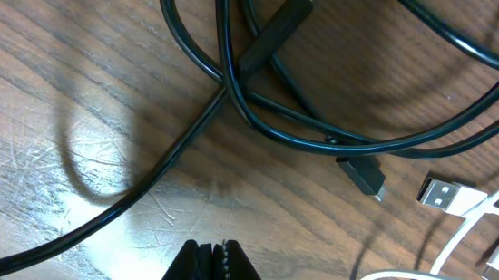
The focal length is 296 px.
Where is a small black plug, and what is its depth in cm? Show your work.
Pixel: (364, 175)
Endpoints: (354, 183), (378, 162)
Size in the image = √((378 - 354)² + (183 - 162)²) = 32 px
Actual size ≈ 1.3 cm
Distance = focal length · actual size / size in the image = 296 · 1.3 / 32 = 12.0 cm
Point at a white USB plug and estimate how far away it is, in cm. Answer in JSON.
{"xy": [445, 194], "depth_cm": 12.9}
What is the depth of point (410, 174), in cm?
12.9
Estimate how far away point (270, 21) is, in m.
0.098
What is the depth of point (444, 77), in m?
0.120
